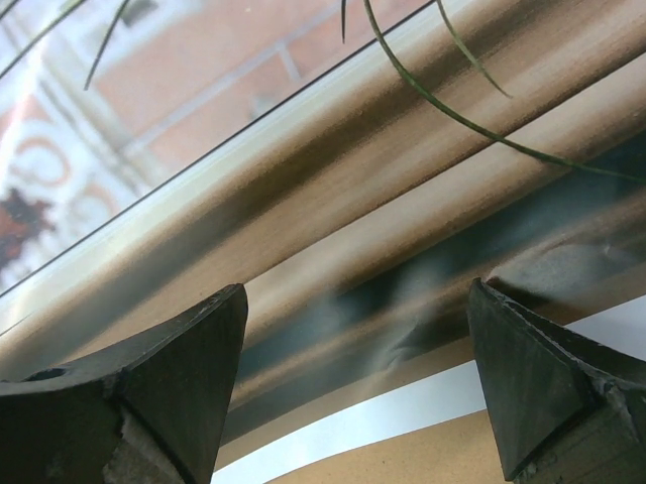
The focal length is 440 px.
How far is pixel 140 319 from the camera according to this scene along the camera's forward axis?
8.41 inches

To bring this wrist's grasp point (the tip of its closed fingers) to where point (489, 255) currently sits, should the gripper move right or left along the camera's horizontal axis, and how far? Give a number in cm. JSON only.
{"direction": "right", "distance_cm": 4.6}

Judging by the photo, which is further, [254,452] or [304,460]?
[254,452]

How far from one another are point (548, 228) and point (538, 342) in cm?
5.9

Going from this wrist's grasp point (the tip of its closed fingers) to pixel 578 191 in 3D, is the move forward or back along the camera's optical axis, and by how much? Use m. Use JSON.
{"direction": "back", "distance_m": 0.021}

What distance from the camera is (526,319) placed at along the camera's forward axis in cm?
10.2

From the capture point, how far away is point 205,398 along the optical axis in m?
0.111

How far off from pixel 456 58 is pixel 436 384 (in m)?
0.117

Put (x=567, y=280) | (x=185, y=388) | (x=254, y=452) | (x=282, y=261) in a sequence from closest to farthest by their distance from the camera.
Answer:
1. (x=185, y=388)
2. (x=567, y=280)
3. (x=282, y=261)
4. (x=254, y=452)

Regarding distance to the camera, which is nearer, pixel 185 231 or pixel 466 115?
pixel 466 115

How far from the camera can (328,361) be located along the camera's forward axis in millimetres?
187

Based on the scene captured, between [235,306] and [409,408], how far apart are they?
7.9 cm

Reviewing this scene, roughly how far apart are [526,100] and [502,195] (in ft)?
0.105

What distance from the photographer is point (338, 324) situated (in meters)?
0.183

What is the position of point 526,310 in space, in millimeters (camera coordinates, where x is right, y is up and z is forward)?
(54, -18, 110)

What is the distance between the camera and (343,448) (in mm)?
183

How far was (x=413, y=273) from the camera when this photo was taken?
6.46 inches

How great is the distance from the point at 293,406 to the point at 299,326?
4.0cm

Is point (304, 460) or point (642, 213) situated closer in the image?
point (642, 213)

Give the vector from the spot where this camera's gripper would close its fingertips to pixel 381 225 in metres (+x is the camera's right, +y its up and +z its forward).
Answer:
(0.011, 0.024, 0.021)

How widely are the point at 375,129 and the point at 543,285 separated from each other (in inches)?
3.22

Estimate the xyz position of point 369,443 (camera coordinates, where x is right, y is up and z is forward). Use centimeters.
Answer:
(1.9, -8.1, 17.4)

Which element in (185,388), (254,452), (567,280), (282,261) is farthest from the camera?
(254,452)

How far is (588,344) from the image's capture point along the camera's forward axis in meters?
0.087

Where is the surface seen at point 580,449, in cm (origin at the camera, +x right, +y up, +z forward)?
(4.3, -3.5, 6.9)

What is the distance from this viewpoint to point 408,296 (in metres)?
0.165

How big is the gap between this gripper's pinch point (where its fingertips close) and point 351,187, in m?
0.046
